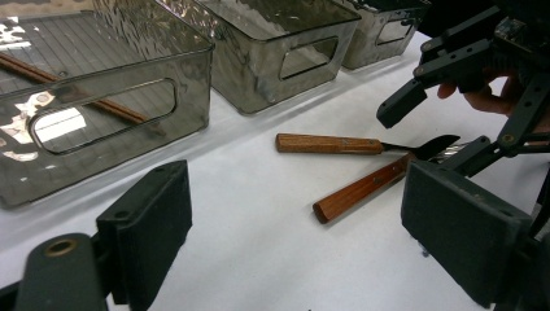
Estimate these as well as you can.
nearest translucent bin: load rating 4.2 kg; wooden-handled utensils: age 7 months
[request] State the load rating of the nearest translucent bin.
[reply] 4.2 kg
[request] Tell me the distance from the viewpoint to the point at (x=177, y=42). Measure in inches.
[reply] 9.1 inches
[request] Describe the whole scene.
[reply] Two utensils with wooden handles lie on a white surface, next to a row of translucent grey bins with cut-out handles. A thin brown stick-like item rests in the nearest bin. Black gripper jaws show at the lower left and right, and another black mechanical device with a hand behind it is at the upper right.
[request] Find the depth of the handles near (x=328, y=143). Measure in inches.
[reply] 9.8 inches
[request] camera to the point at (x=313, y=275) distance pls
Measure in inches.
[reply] 7.0 inches
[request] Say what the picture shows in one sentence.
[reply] The picture shows a gripper's view of wooden-handled utensils on a white surface beside translucent grey bins.
